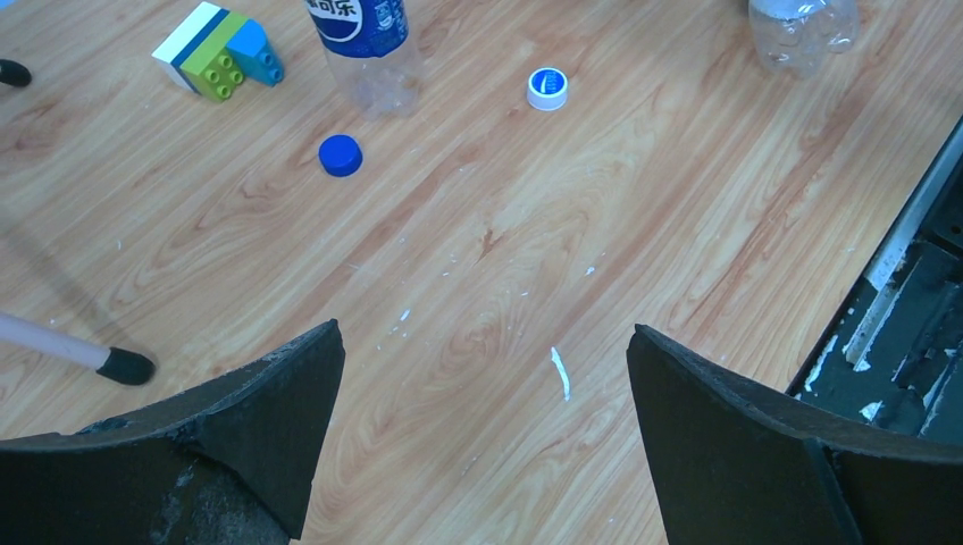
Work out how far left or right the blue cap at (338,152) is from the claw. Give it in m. left: 0.109 meters
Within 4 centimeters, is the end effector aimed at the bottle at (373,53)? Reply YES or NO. NO
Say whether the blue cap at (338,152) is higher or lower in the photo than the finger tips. higher
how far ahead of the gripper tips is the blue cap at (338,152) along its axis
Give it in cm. roughly 21.3 centimeters
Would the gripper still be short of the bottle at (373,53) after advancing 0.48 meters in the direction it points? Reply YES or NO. NO
